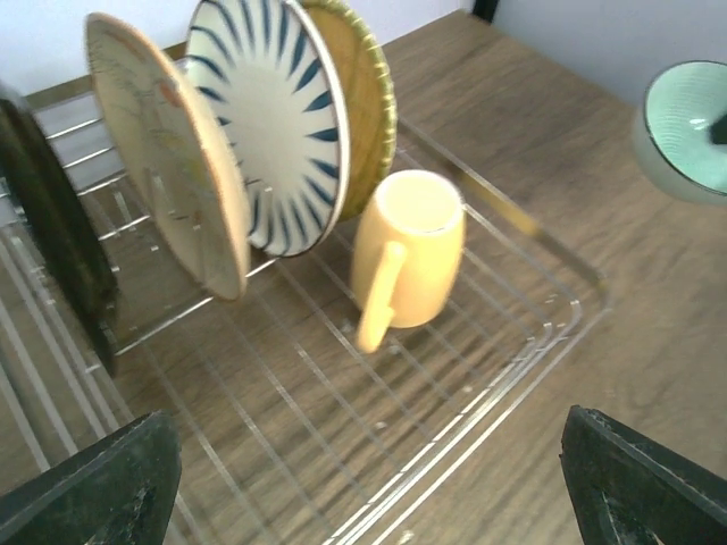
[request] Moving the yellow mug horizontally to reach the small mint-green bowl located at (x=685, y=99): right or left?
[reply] right
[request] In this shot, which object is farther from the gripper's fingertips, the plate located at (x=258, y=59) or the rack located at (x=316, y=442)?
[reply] plate
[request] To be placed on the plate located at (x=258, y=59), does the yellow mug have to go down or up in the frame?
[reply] up
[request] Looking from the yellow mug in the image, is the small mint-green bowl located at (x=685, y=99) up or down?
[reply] up
